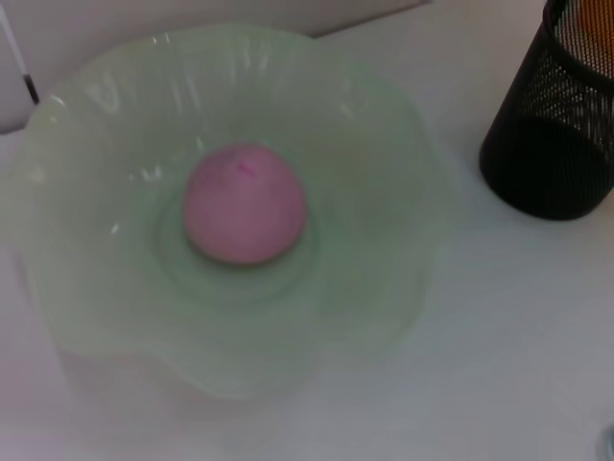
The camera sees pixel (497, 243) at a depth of 13.3 in.
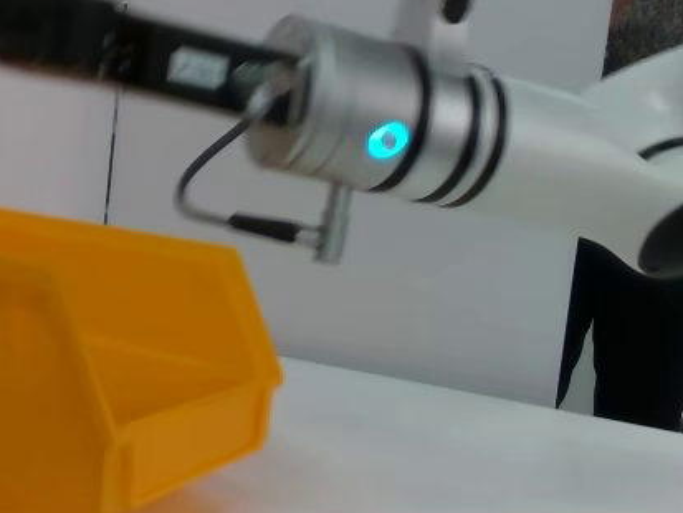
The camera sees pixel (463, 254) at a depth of 32.3 in.
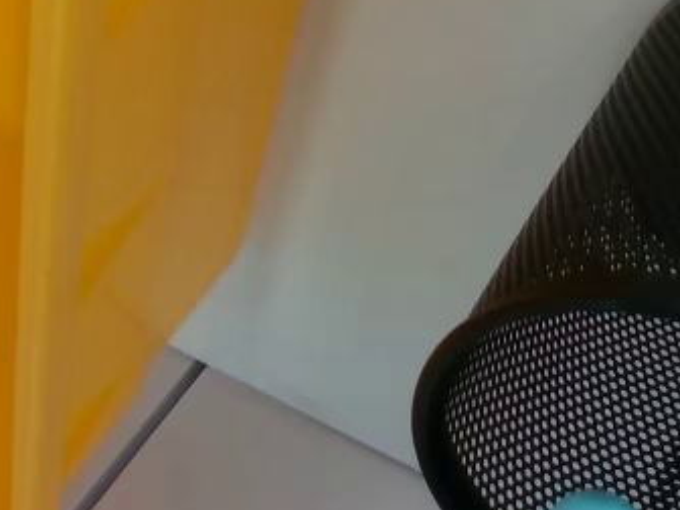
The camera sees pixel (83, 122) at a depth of 7.4 in.
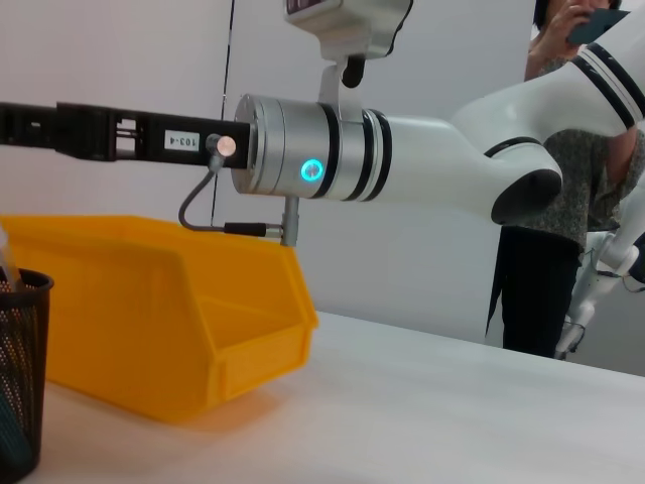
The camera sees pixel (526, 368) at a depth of 26.1 in.
